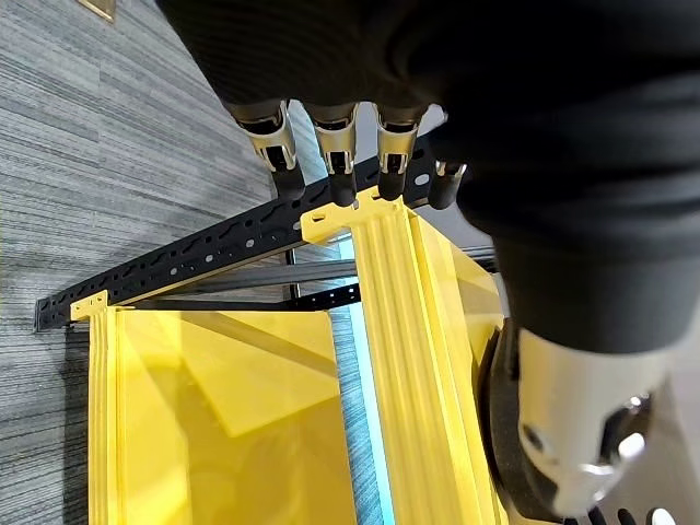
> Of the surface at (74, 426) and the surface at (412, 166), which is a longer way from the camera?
the surface at (74, 426)
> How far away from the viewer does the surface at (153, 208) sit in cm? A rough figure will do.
72 cm
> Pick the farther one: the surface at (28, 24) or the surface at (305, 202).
the surface at (28, 24)
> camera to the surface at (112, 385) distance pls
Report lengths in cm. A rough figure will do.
40 cm
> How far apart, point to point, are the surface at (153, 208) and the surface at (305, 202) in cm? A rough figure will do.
58 cm
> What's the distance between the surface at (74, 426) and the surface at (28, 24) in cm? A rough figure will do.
69 cm
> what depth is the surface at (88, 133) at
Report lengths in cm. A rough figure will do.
64 cm
